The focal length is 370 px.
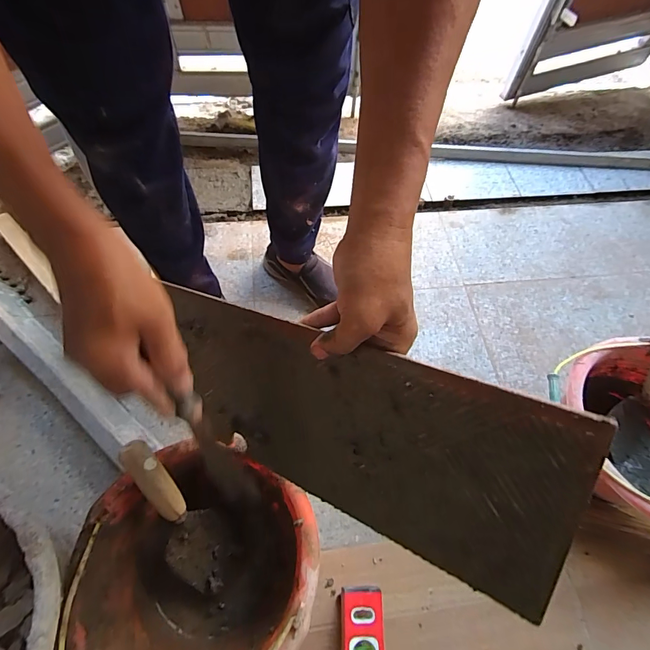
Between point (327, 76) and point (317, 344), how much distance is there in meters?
0.37

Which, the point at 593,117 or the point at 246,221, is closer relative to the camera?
the point at 246,221

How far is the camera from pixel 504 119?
1.25 meters

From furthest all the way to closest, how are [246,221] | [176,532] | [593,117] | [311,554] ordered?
1. [593,117]
2. [246,221]
3. [176,532]
4. [311,554]

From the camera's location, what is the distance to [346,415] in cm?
33.4

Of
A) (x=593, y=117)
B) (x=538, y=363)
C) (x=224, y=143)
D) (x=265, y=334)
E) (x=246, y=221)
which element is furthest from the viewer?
(x=593, y=117)

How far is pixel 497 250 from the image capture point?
94.9 centimetres

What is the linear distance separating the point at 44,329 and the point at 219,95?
37.10 inches

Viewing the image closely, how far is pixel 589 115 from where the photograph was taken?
1250 millimetres

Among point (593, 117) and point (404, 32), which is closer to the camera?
point (404, 32)

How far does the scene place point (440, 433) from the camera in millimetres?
288

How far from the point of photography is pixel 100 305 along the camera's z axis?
251 mm

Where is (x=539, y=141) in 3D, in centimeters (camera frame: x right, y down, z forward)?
(70.7, -60.4, 122.9)

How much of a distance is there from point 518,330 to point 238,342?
68.1 centimetres

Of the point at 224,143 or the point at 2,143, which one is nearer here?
the point at 2,143

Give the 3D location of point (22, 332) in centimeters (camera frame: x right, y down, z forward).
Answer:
(-55.5, 1.4, 68.5)

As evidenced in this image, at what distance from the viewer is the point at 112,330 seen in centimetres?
25.1

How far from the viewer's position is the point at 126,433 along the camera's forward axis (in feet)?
2.09

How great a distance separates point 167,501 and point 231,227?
0.66 metres

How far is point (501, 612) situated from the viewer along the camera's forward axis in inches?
23.59

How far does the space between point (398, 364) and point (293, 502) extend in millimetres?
285

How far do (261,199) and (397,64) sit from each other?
31.01 inches

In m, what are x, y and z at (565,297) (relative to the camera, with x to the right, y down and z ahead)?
(0.569, -0.065, 0.883)
